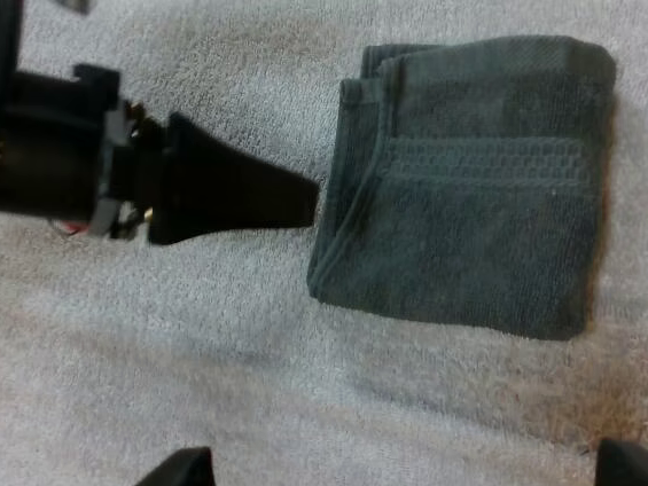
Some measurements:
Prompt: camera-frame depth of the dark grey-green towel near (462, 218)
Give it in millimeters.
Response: 363 mm

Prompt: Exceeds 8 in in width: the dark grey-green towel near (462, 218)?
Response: no

